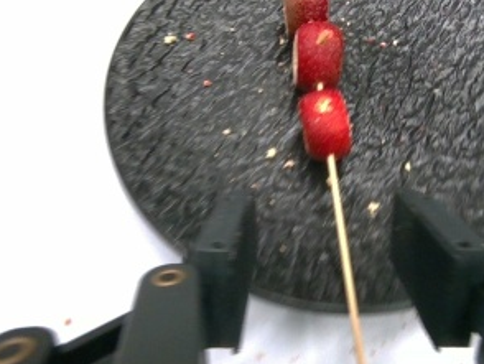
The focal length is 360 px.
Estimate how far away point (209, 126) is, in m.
0.16
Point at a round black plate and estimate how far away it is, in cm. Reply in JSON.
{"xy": [450, 84], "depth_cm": 17.8}
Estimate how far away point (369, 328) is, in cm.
14.3
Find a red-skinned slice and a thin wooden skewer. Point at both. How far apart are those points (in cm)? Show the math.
Red-skinned slice: at (323, 114), depth ≈ 14.1 cm
Thin wooden skewer: at (348, 275), depth ≈ 12.6 cm
Offset across the image ≈ 6.1 cm
Depth offset = 14.1 − 12.6 = 1.5 cm
Straight-line distance = √(offset across the image² + depth offset²) = √(6.1² + 1.5²) = 6.3 cm
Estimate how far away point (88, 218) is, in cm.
15.6
